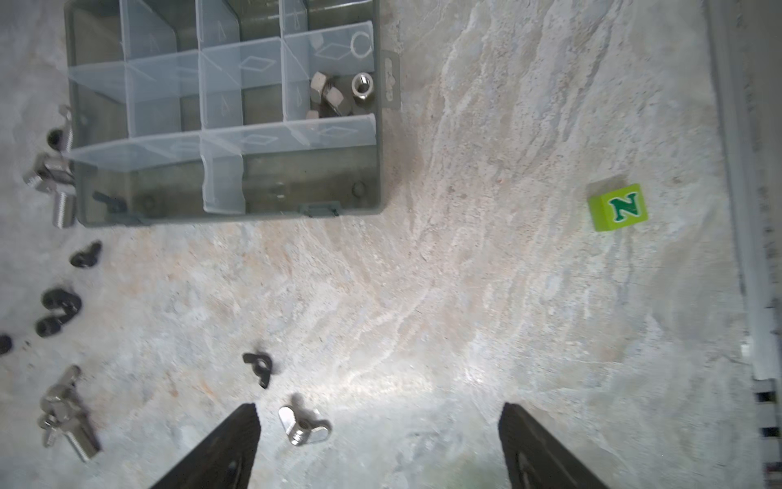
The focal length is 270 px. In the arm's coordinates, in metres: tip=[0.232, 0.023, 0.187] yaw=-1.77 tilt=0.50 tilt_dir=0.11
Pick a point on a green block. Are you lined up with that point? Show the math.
Green block: at (617, 209)
Where the gripper would land: (404, 318)
Gap right in the image ≈ 0.173 m
Gap up in the image ≈ 0.091 m
Image right, in the arm's axes = (cos(yaw), sin(yaw)) = (cos(-1.77), sin(-1.77)) = (-0.198, -0.980)
Image up, in the arm's axes = (-sin(yaw), cos(yaw)) = (0.980, -0.198)
Move = gap right · image right + gap up · image up = 0.173 · (-0.198, -0.980) + 0.091 · (0.980, -0.198) = (0.055, -0.188) m
New position = tip + move = (0.232, 0.023) + (0.055, -0.188) = (0.287, -0.165) m
Distance to move = √(0.055² + (-0.188)²) = 0.196 m
Lined up (within 0.02 m)? 0.196 ≥ 0.02, so no
